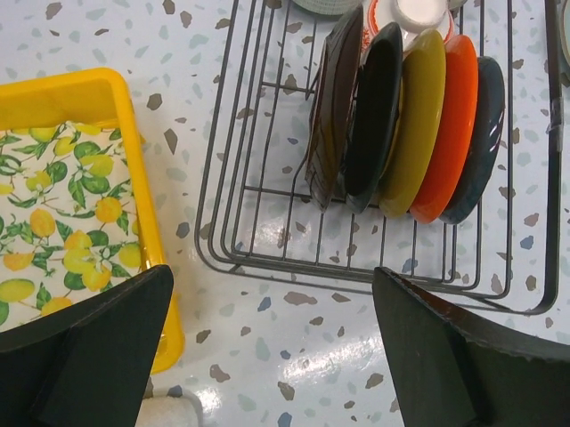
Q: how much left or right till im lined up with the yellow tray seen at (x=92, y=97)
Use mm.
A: 162 mm left.
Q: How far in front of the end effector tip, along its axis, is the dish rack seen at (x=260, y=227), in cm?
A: 14 cm.
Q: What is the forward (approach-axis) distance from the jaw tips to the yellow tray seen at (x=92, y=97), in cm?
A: 20 cm.
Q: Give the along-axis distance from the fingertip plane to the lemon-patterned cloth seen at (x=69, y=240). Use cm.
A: 10 cm.
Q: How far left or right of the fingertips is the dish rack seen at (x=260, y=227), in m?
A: 0.02 m left.
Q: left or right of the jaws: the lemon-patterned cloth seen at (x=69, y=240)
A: Left.
